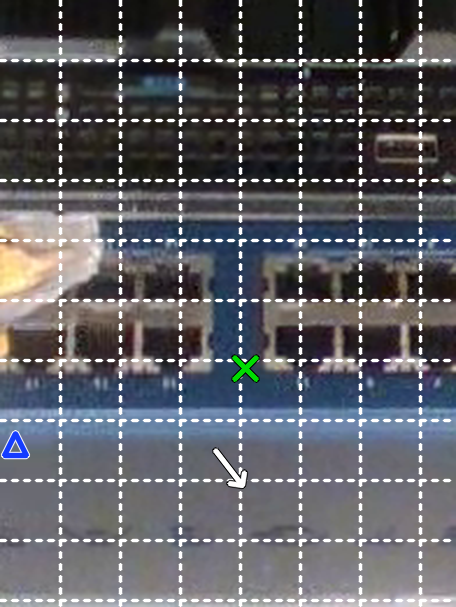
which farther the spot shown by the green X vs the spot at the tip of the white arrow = spot at the tip of the white arrow
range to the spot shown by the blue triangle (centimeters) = 30.7
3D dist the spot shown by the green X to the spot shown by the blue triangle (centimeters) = 5.5
